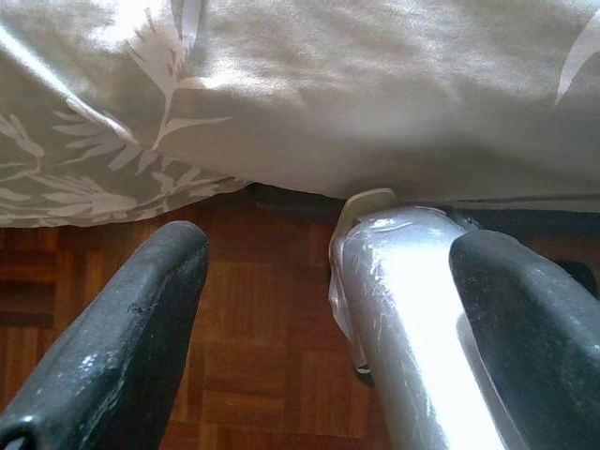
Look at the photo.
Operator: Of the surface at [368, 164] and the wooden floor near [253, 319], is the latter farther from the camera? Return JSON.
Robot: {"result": true}
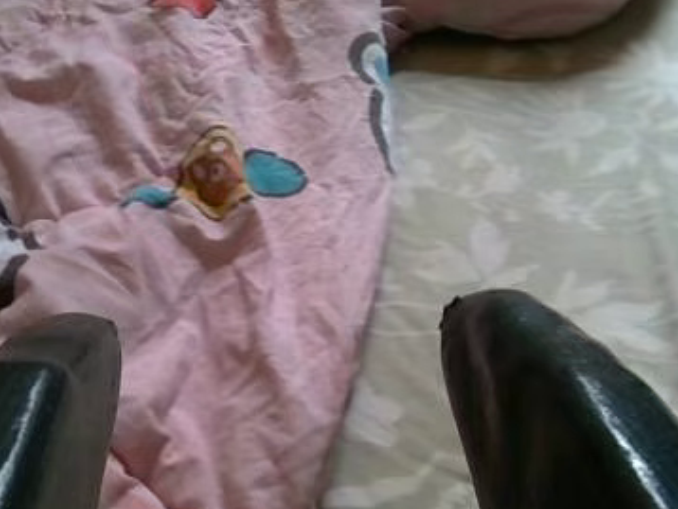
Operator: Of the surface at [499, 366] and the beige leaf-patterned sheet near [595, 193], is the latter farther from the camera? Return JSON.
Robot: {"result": true}
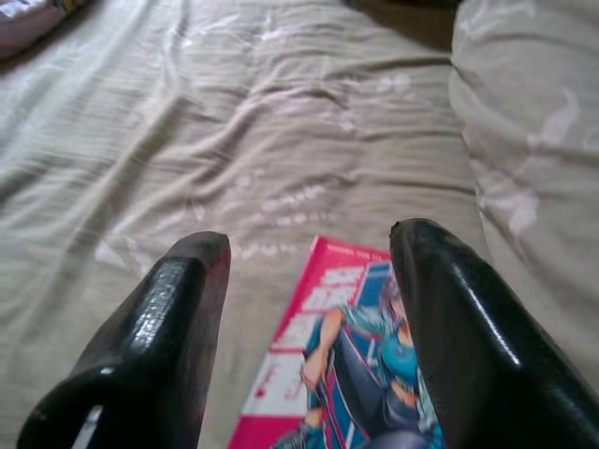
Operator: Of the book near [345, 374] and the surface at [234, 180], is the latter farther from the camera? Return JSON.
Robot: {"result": true}
